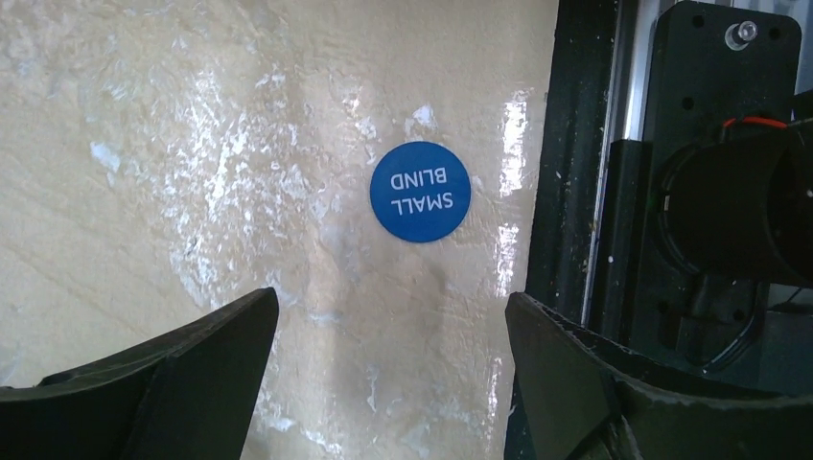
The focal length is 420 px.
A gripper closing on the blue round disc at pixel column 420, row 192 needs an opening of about 0.049 m.
